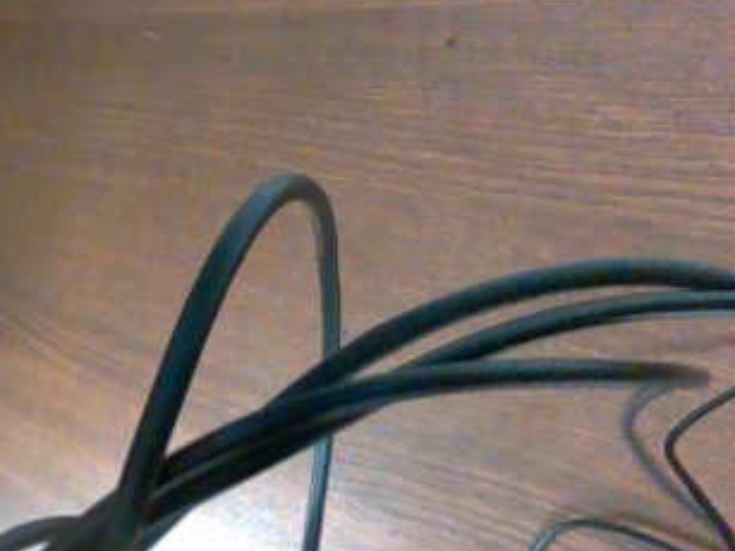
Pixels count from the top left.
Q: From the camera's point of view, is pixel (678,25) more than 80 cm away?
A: No.
